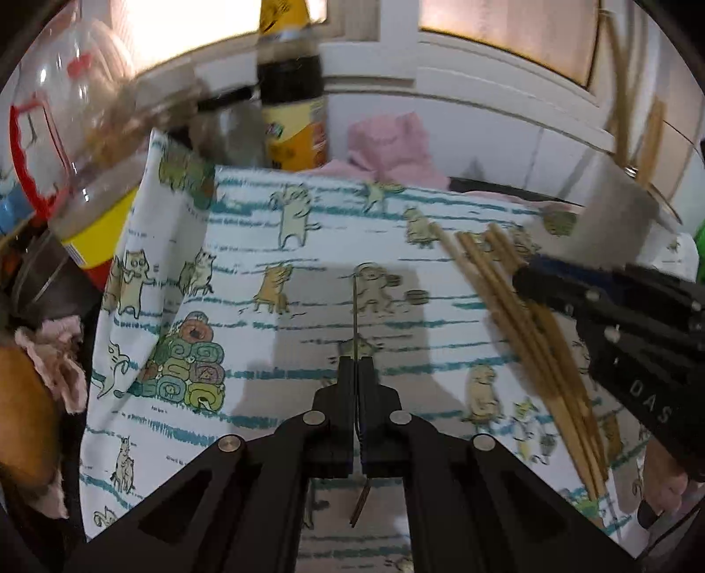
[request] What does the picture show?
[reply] A black gripper is held over a patterned cloth with wooden sticks on it, with containers and a window behind.
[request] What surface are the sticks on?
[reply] A printed white cloth
[request] What distance is the cat-print cloth @ <247, 247> from the camera at in mm? Leave out the unit.
[reply] 196
[request] which one closer to camera, the point @ <355, 309> or pixel <327, 450>?
[reply] pixel <327, 450>
[request] How far is the point @ <355, 309> from the cat-print cloth @ <247, 247> in mm? Leave out the unit.
[reply] 97
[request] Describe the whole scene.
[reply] A black gripper reaches over a white cloth printed with cartoon animals and blue-green stripes. Several wooden sticks lie on the right side of the cloth, near a grey container and another dark device. Behind are a dark bottle with a yellow label, a clear container with a red handle, a pink cloth and a window.
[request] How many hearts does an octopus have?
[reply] An octopus has three hearts.
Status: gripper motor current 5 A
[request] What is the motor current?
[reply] 5 A
[request] Distance of pixel <512, 88> from the lens in mm? Leave out the unit.
[reply] 194
